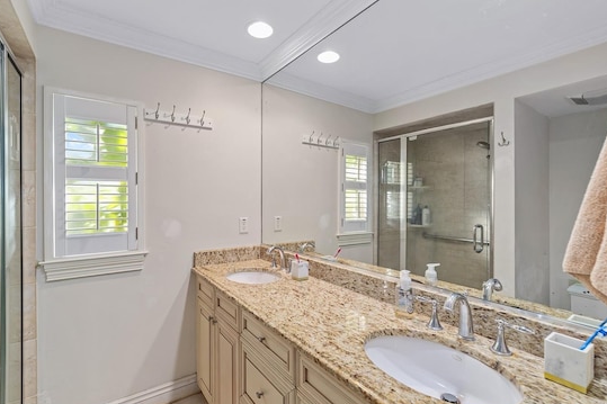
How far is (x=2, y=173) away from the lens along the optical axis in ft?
4.26

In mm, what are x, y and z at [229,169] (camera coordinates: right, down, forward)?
(-567, -245, 2179)

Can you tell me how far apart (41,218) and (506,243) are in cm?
221

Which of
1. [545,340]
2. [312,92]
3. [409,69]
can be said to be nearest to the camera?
[545,340]

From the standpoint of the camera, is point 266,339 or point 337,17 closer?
point 266,339

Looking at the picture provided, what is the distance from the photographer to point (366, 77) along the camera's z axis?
1.69m

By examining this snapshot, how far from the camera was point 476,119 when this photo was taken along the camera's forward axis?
3.96 ft

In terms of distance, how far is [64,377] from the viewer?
157 centimetres

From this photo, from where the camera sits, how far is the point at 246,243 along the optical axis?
2268 millimetres

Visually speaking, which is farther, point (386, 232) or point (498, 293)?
point (386, 232)

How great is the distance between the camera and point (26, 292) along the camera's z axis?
148 cm

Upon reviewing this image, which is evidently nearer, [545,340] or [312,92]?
[545,340]

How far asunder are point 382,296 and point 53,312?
1.78 metres

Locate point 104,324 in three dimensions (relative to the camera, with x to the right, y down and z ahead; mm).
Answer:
(-1202, 739, 1689)

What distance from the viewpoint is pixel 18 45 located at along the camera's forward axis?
4.58 ft

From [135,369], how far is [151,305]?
40 centimetres

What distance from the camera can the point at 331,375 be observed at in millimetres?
850

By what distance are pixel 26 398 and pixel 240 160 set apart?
185cm

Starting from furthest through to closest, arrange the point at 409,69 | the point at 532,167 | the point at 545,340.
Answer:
the point at 409,69 → the point at 532,167 → the point at 545,340

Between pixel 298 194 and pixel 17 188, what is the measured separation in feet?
5.32

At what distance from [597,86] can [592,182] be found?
579 mm

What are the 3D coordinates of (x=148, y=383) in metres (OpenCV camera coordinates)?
(-1.01, 1.17, 1.83)

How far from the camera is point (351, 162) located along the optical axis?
1778 mm
